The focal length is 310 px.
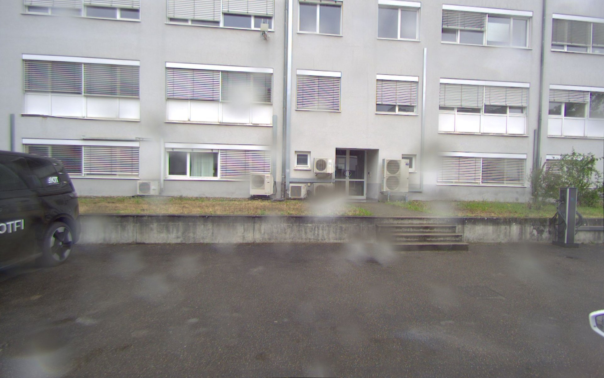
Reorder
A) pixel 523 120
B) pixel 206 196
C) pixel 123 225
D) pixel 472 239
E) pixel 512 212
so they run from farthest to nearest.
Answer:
pixel 523 120, pixel 206 196, pixel 512 212, pixel 472 239, pixel 123 225

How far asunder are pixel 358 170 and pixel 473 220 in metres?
8.64

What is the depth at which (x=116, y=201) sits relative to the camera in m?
9.57

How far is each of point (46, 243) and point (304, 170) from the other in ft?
30.0

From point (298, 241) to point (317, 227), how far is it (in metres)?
0.57

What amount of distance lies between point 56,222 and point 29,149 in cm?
937

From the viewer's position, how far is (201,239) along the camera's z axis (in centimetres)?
739

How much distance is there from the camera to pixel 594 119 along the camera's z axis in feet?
48.0

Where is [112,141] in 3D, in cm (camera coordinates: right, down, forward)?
(-755, -189, 1221)

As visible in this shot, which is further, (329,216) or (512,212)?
(512,212)

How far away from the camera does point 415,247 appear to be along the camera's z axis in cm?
713

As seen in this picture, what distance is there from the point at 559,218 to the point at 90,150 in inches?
622

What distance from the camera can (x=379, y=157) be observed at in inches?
527

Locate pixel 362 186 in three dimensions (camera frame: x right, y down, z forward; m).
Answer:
(2.83, -0.20, 15.05)

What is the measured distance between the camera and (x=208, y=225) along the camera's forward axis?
7.35 m

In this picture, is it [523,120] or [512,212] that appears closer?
[512,212]

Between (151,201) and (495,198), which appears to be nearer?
(151,201)

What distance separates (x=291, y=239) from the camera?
24.9 ft

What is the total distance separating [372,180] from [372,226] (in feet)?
20.9

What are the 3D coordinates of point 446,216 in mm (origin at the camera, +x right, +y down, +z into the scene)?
(3676, 632, 8015)

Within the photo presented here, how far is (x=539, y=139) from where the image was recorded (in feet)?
46.6

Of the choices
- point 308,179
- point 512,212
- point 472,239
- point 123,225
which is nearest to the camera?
point 123,225

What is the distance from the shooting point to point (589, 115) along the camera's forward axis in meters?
16.7
